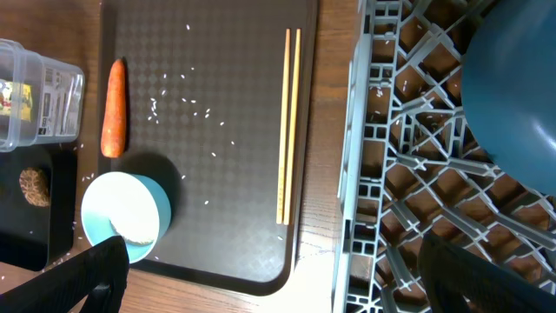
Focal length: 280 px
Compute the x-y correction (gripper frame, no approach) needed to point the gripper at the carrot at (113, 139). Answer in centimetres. Left: 22.3 cm and down: 6.8 cm.
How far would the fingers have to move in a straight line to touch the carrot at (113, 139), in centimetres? 36.7 cm.
